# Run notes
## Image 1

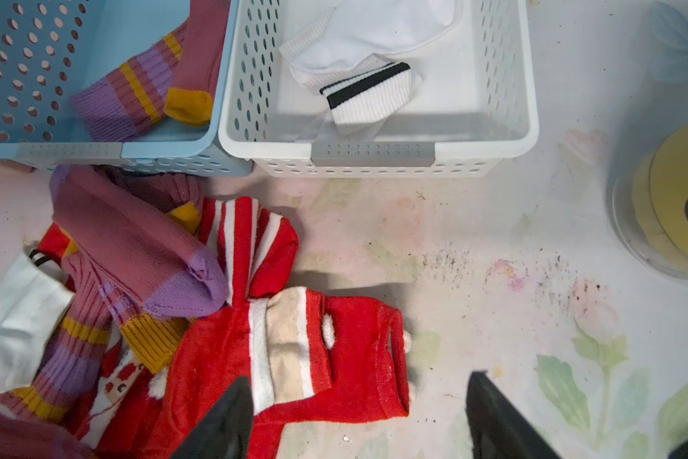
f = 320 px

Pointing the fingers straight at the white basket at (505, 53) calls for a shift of 117 mm right and 72 mm up.
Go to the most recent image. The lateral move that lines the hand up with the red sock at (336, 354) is 13 mm left.
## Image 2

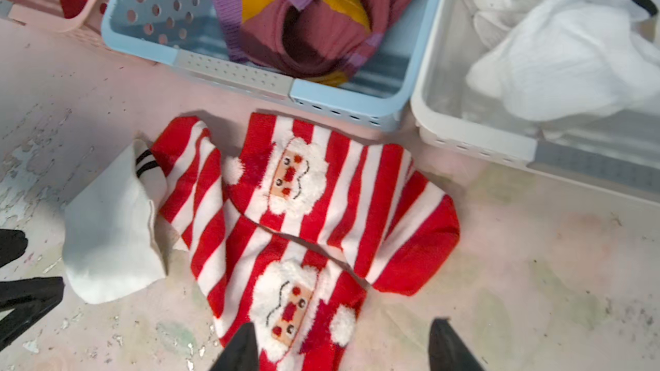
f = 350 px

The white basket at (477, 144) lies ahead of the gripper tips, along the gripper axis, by 96 mm.
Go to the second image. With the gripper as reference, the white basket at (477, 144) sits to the right.
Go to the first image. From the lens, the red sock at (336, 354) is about 255 mm away.
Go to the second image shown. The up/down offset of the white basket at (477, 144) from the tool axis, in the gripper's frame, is 4 mm up.
